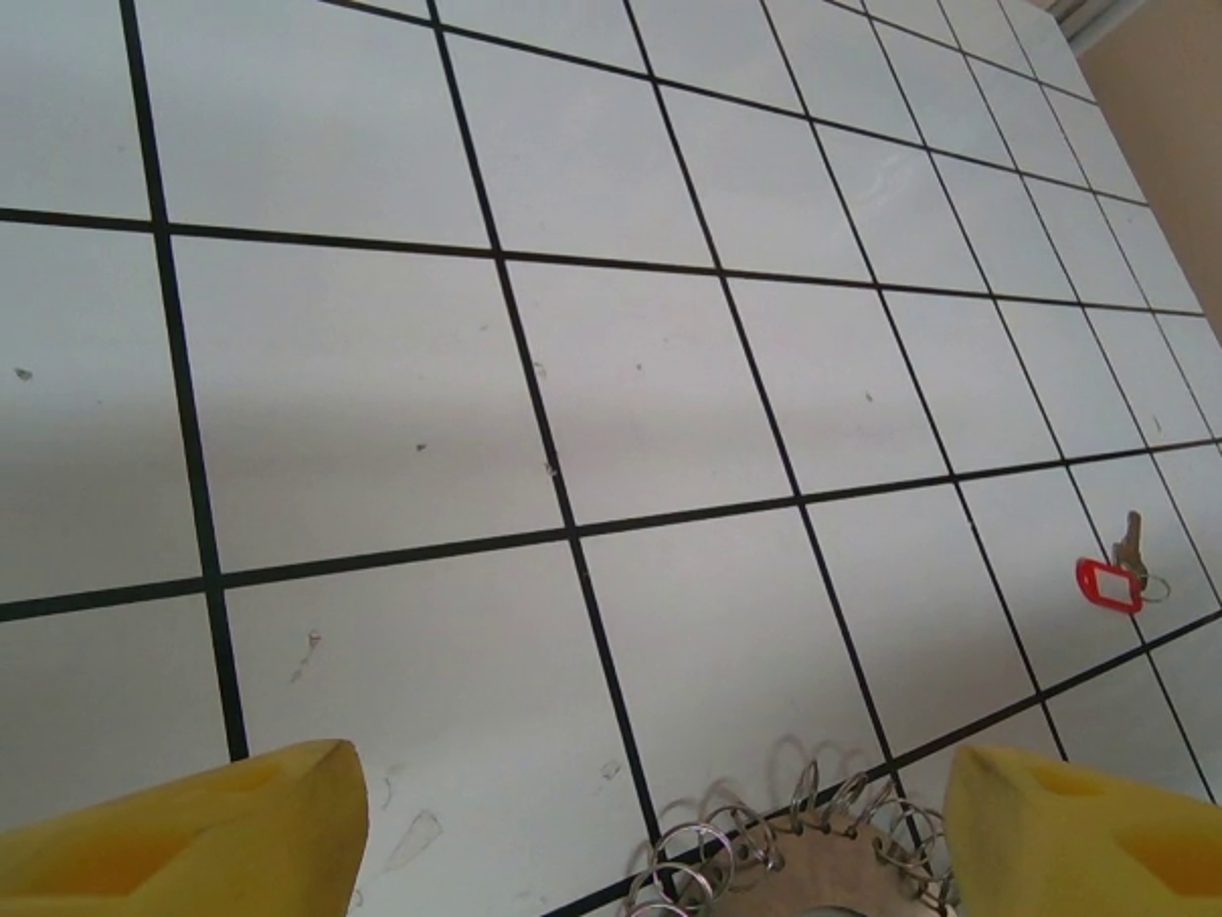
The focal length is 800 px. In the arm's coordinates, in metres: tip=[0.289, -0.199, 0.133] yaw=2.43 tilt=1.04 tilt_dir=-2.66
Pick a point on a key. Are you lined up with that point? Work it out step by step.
Key: at (1107, 584)
Spot straight below the gripper: (372, 836)
Error right in the picture ≈ 0.340 m
Error up in the picture ≈ 0.126 m
Picture right, in the arm's axes = (cos(yaw), sin(yaw)) = (cos(2.43), sin(2.43)) = (-0.757, 0.653)
Picture up, in the arm's axes = (-sin(yaw), cos(yaw)) = (-0.653, -0.757)
Move = error right * picture right + error up * picture up = 0.340 * (-0.757, 0.653) + 0.126 * (-0.653, -0.757) = (-0.340, 0.127) m
Target = tip + move = (0.289, -0.199) + (-0.340, 0.127) = (-0.051, -0.072) m
Length of the move = sqrt((-0.340)^2 + 0.127^2) = 0.363 m
Lined up (within 0.02 m)? 0.363 >= 0.02, so no
